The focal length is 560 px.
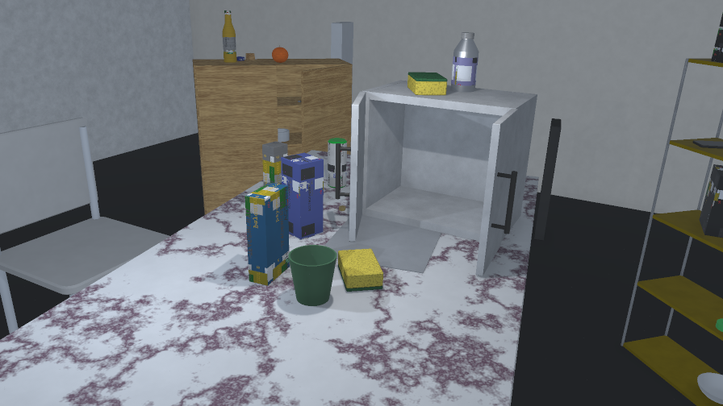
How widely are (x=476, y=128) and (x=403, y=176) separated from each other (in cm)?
24.6

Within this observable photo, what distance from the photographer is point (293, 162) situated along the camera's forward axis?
118.6 cm

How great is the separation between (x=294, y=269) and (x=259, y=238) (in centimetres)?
10.4

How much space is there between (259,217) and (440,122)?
625 mm

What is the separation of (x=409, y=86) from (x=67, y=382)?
0.912 metres

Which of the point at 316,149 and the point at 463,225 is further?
the point at 316,149

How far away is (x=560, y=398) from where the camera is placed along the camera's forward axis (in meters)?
1.943

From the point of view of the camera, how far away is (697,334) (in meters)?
2.338

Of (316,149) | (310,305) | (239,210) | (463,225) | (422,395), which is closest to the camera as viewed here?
(422,395)

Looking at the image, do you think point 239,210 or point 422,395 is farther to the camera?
point 239,210

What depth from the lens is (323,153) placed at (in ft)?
6.225

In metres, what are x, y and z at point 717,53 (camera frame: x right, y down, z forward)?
(1.127, -0.473, 1.764)

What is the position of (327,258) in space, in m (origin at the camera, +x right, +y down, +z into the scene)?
(-0.062, 0.100, 1.007)

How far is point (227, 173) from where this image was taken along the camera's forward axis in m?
2.698

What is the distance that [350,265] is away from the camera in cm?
104.6

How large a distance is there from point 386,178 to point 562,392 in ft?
3.651

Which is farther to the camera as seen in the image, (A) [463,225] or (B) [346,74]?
(B) [346,74]

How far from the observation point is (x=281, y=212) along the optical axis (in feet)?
3.420

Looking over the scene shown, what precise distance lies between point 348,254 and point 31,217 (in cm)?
139.2

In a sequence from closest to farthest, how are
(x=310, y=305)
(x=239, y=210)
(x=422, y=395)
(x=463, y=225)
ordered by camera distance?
(x=422, y=395) < (x=310, y=305) < (x=463, y=225) < (x=239, y=210)

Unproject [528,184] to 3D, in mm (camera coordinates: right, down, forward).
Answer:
(493, -53, 1641)

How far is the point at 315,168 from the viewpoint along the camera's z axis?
1204mm

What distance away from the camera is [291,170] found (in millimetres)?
1197
